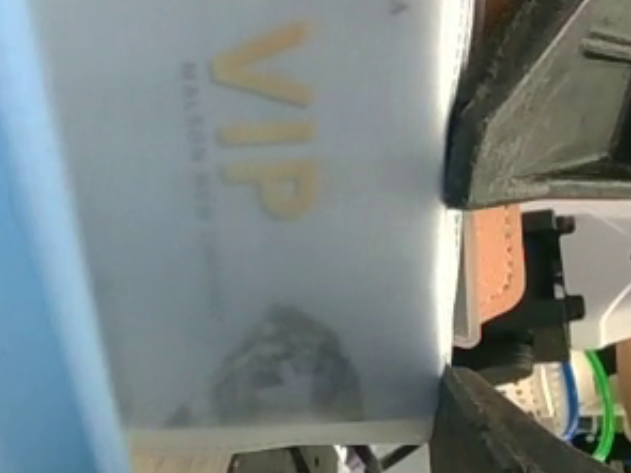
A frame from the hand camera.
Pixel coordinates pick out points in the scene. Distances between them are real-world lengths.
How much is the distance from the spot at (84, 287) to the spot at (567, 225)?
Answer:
16.7 inches
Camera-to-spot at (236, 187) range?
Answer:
4.3 inches
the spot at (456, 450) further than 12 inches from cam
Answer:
nope
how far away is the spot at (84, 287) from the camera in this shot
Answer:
4.2 inches
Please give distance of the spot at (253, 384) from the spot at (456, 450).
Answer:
1.1 inches
